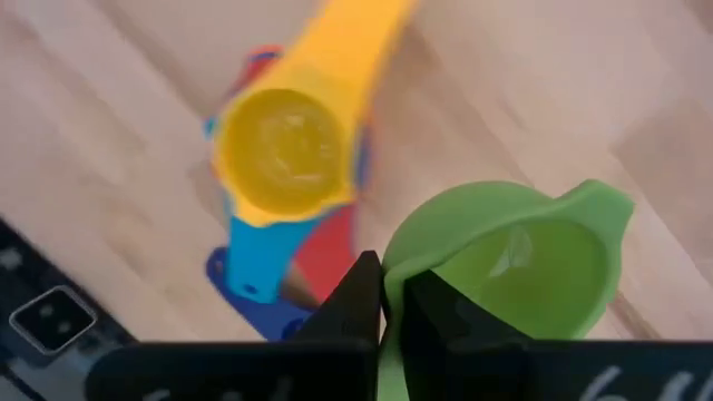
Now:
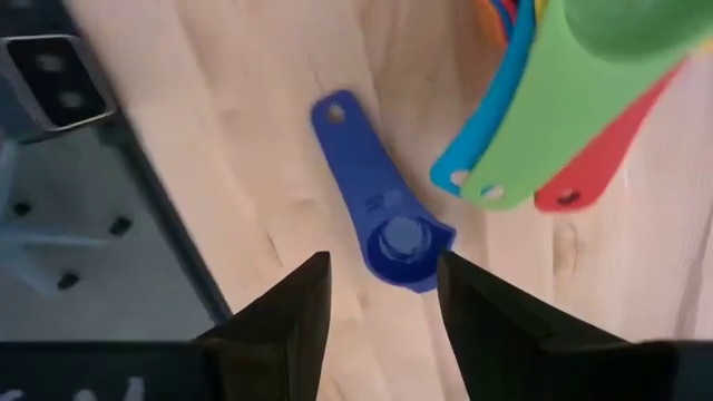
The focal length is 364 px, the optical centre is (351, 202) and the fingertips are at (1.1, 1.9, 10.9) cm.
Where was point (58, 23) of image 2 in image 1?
[38, 273]
